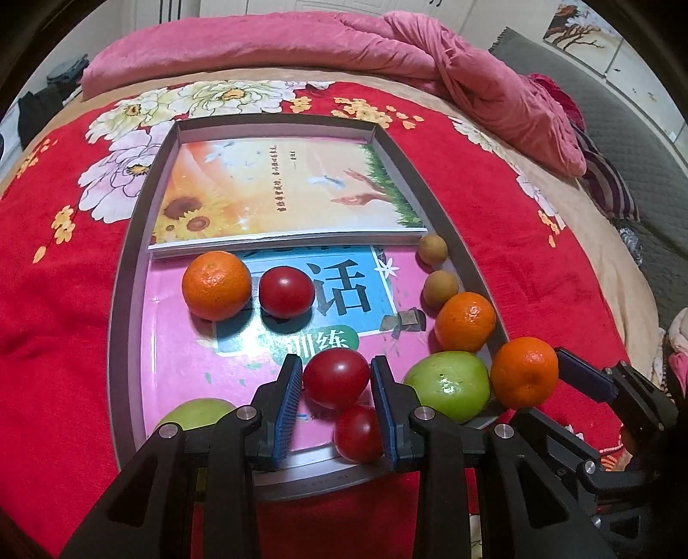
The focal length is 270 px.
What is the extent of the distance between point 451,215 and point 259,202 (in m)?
0.178

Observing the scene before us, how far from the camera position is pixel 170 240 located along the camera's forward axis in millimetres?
143

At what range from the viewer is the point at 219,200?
172 millimetres

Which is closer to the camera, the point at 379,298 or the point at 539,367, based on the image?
the point at 539,367

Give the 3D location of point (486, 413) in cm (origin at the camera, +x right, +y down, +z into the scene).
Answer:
(8.5, 6.8, 12.3)

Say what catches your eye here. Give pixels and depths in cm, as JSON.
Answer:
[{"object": "grey tray", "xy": [128, 275], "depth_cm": 11.9}, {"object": "orange", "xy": [216, 285], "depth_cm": 12.3}, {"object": "red tomato", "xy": [336, 378], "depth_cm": 10.9}]

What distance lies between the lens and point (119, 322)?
102 millimetres

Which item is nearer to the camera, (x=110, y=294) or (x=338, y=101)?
(x=110, y=294)

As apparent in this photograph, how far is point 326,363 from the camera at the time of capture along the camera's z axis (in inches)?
4.47

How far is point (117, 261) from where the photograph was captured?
13.7 centimetres

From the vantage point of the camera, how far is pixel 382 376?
102mm

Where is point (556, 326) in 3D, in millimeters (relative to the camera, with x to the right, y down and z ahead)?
(227, 34, 206)

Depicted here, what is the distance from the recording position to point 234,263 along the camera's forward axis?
0.431 ft

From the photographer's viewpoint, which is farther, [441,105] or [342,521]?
[441,105]

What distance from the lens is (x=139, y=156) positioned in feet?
0.608

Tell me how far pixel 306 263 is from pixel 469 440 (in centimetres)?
13.9

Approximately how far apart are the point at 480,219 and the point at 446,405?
8.30 inches

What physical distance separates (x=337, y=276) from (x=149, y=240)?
131 millimetres
